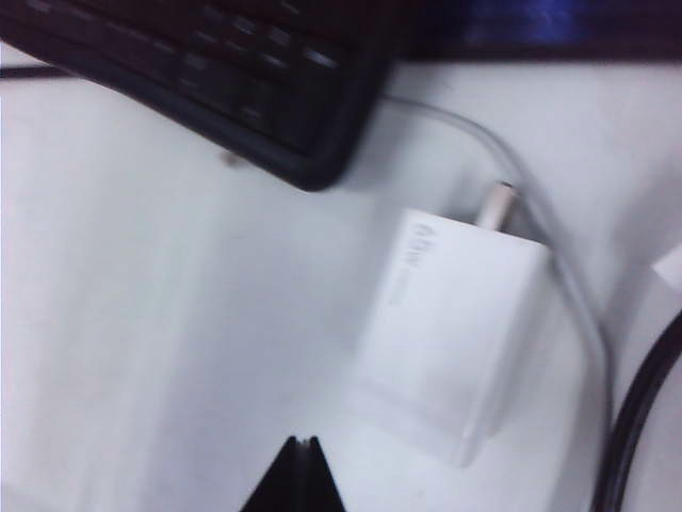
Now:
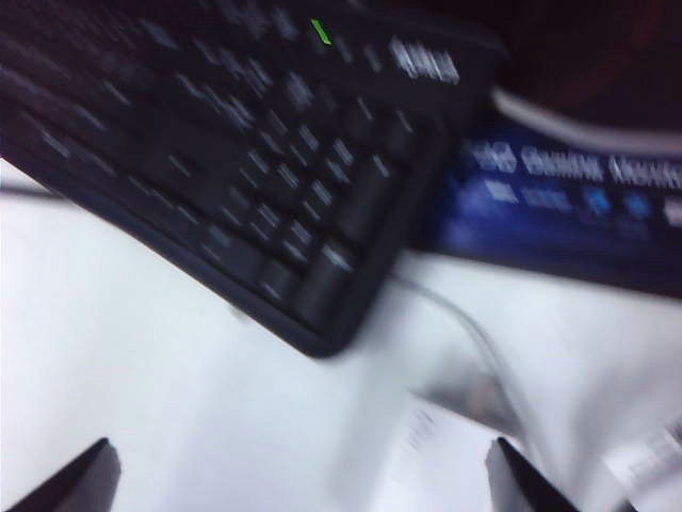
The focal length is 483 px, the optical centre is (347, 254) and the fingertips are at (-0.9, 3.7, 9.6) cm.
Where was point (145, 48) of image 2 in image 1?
out of view
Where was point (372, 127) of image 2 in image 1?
out of view
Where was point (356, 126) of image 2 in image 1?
out of view
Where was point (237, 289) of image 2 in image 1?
[219, 121]
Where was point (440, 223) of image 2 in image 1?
[448, 17]
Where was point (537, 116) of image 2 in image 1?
out of view
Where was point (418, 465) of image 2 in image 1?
[417, 284]
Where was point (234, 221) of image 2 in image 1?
[210, 41]
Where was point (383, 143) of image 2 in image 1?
out of view
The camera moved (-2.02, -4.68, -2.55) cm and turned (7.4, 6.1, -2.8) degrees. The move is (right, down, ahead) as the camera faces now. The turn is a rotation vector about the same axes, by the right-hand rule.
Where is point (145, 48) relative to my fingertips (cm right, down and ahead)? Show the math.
Match in image 1: out of view, so can't triangulate
Depth ≈ 26.8 cm
Right of the camera ≈ -11.1 cm
Down from the camera ≈ -11.3 cm
From the fingertips = (right, down, depth) − fingertips = (-11.1, -11.3, 26.8) − (-0.9, 3.7, 9.6) = (-10.2, -15.0, 17.2) cm
Would closing now pinch that exact spot? no
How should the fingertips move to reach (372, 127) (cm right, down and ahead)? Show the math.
Match in image 1: out of view, so can't triangulate
Depth ≈ 19.9 cm
Right of the camera = (x − centre x) × depth / focal length = (372 − 347) × 19.9 / 483 = 1.0 cm
Down from the camera = (y − centre y) × depth / focal length = (127 − 254) × 19.9 / 483 = -5.2 cm
From the fingertips = (right, down, depth) − fingertips = (1.0, -5.2, 19.9) − (-0.9, 3.7, 9.6) = (1.9, -8.9, 10.3) cm
Would closing now pinch that exact spot? no
